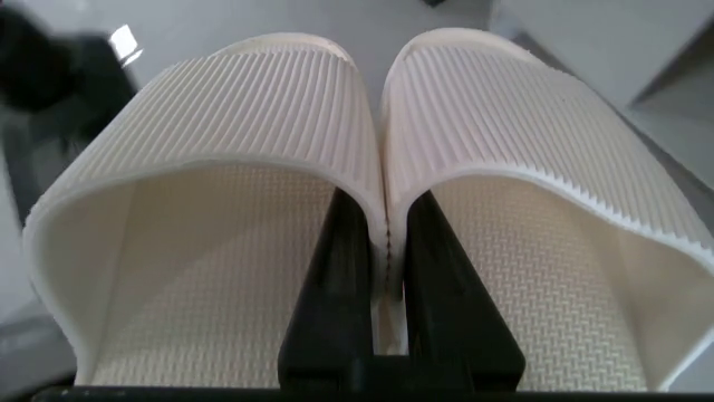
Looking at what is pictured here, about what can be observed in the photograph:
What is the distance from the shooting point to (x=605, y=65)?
0.49 metres

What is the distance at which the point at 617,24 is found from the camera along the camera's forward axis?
43.8 centimetres

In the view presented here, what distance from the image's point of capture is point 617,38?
1.491 feet

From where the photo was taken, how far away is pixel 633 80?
515mm

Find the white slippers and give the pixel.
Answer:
(258, 134)
